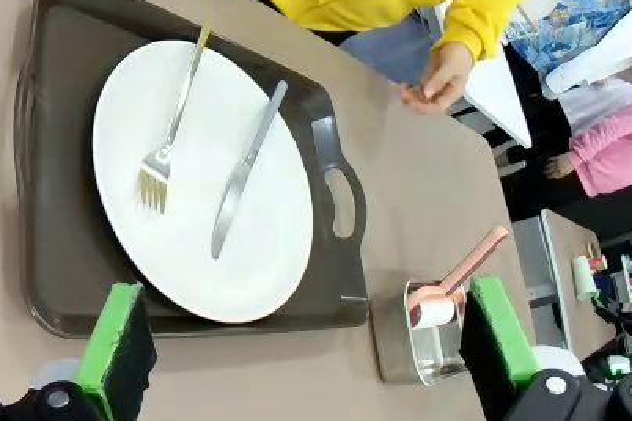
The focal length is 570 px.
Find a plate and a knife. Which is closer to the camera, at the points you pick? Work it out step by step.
Plate: at (242, 286), depth: about 47.7 cm
Knife: at (239, 176), depth: about 52.5 cm
Comparison: 47.7 < 52.5
Closer to the camera: plate
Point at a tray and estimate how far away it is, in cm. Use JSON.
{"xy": [88, 22], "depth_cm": 45.6}
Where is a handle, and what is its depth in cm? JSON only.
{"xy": [203, 33], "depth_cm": 52.3}
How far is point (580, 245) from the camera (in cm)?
234.2
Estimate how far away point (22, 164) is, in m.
0.367
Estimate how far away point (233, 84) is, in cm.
55.6
